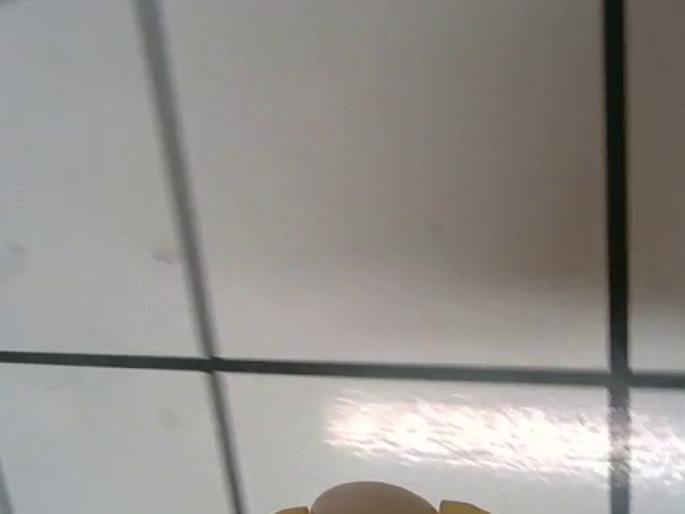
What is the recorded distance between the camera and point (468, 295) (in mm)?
136

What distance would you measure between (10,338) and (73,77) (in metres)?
0.084

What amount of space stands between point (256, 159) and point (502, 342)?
0.069 metres

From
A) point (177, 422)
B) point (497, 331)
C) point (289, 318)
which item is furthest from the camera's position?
point (177, 422)

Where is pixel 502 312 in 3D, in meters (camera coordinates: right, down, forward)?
(0.034, 0.012, 0.133)

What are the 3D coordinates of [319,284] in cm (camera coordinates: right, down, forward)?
(-0.5, 0.7, 15.0)

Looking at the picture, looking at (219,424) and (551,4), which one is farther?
(219,424)

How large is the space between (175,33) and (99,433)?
117mm

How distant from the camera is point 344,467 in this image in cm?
15.8

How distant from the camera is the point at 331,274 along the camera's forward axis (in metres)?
0.148

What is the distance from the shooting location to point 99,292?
7.03 inches

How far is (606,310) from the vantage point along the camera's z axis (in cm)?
12.5

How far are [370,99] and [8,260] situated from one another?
0.122m

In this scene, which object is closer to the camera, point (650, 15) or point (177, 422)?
point (650, 15)

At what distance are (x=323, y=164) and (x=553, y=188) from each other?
0.162 feet

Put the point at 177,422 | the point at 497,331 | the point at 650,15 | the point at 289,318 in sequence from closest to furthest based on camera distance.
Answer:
the point at 650,15 → the point at 497,331 → the point at 289,318 → the point at 177,422

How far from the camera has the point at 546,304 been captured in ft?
0.424

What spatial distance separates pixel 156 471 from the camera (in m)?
0.185

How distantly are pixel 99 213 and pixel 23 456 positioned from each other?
9.5 cm

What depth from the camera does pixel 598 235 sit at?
0.403 feet

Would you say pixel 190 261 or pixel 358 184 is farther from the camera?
pixel 190 261

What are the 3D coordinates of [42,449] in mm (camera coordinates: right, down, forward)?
(-97, 62, 204)

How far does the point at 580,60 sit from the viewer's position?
118 mm
